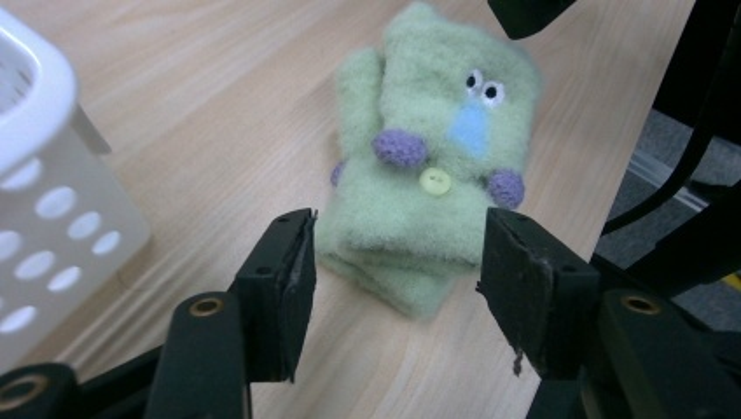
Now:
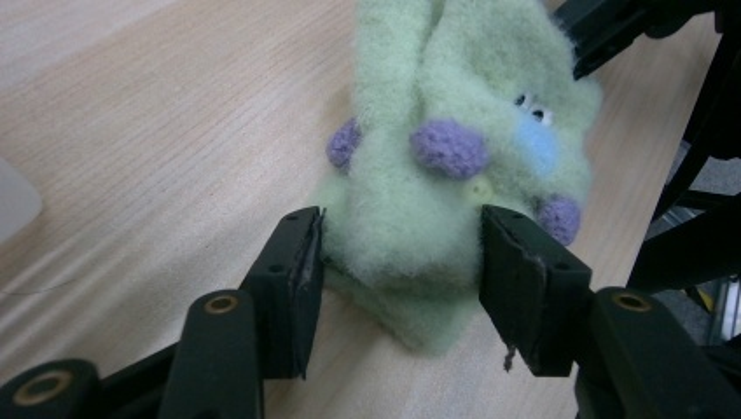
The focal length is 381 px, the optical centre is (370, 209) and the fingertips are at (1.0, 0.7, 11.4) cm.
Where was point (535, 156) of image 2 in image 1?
[467, 146]
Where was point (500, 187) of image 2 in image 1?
[455, 174]
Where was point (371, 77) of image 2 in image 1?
[346, 127]
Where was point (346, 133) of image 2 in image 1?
[343, 165]
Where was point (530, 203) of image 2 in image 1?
[480, 182]
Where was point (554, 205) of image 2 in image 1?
[495, 177]
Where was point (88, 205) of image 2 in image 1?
[176, 231]
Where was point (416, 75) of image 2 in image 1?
[377, 108]
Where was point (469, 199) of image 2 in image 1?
[426, 186]
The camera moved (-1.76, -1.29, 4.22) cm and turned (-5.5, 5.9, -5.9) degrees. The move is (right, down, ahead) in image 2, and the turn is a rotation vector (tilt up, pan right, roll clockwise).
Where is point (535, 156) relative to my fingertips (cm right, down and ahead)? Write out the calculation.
Same point in image 1: (467, 146)
Lens distortion: small
Corrected for the turn = (467, 146) rotated by (5.5, -5.9, 5.9) degrees = (435, 118)
Shift in x = 435 − 535 = -100 px
Pixels from centre = 435 − 370 = 65 px
Depth = (focal length × move right − pixels from centre × move ahead) / shift = (381 × (-1.76) − 65 × 4.22) / (-100) = (-670.56 − 274.3) / (-100) = -944.86 / (-100) = 9.4 cm
Right of the camera = (x − centre x) × depth / focal length = (535 − 370) × 9.4 / 381 = 4.1 cm
Down from the camera = (y − centre y) × depth / focal length = (156 − 209) × 9.4 / 381 = -1.3 cm
From the fingertips = (right, down, depth) − fingertips = (4.1, -1.3, 9.4) − (1.0, 0.7, 11.4) = (3.1, -2.0, -2.0) cm
Is that point where the fingertips would close? no
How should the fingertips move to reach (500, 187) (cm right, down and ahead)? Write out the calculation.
Same point in image 1: (455, 174)
Lens distortion: small
Corrected for the turn = (455, 174) rotated by (5.5, -5.9, 5.9) degrees = (420, 145)
Shift in x = 420 − 500 = -80 px
Pixels from centre = 420 − 370 = 50 px
Depth = (focal length × move right − pixels from centre × move ahead) / shift = (381 × (-1.76) − 50 × 4.22) / (-80) = (-670.56 − 211) / (-80) = -881.56 / (-80) = 11.0 cm
Right of the camera = (x − centre x) × depth / focal length = (500 − 370) × 11.0 / 381 = 3.8 cm
Down from the camera = (y − centre y) × depth / focal length = (187 − 209) × 11.0 / 381 = -0.6 cm
From the fingertips = (right, down, depth) − fingertips = (3.8, -0.6, 11.0) − (1.0, 0.7, 11.4) = (2.8, -1.3, -0.4) cm
Is that point where the fingertips would close? maybe
